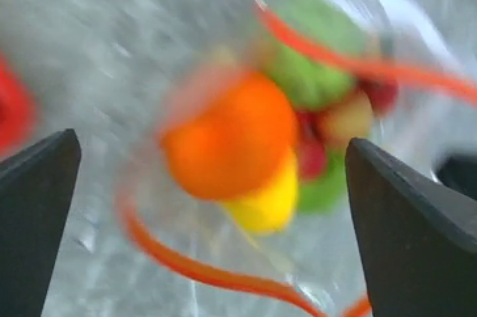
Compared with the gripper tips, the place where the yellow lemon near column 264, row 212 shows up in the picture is lower.
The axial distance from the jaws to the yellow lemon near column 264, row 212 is 53 mm.
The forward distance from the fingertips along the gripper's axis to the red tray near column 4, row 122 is 72 mm.
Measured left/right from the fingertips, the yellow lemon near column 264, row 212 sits 24 mm right.
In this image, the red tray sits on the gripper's left.
